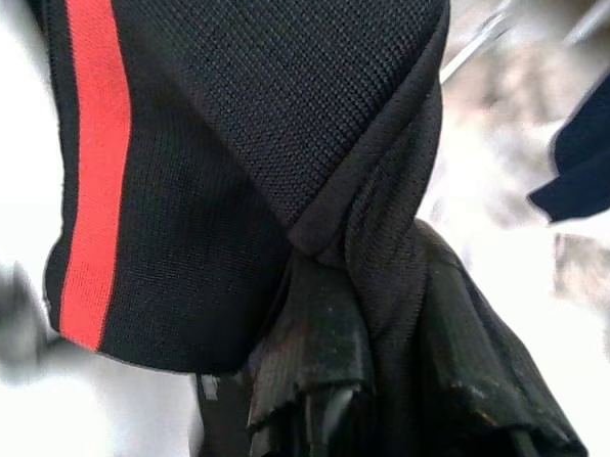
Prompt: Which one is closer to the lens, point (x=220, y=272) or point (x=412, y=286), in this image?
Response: It looks like point (x=412, y=286) is nearer.

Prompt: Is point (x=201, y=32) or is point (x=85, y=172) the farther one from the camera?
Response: Point (x=85, y=172) is further away.

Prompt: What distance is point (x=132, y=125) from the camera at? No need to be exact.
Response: About 86 millimetres from the camera.

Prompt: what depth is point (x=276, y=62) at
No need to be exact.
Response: Around 62 millimetres.

